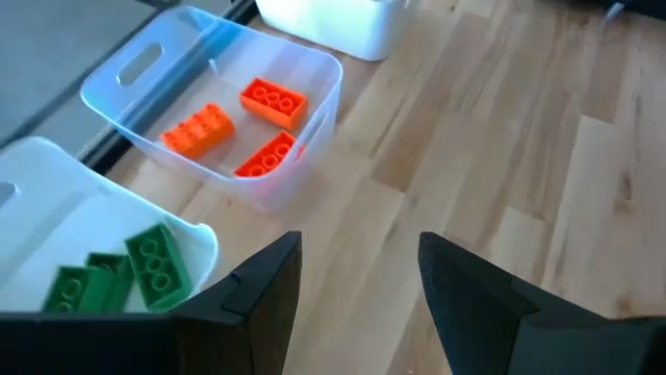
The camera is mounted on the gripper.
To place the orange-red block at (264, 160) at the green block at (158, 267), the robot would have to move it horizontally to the left in the image.
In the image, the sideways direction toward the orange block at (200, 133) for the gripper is left.
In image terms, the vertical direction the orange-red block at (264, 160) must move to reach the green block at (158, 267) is down.
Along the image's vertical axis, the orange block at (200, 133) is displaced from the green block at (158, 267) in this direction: up.
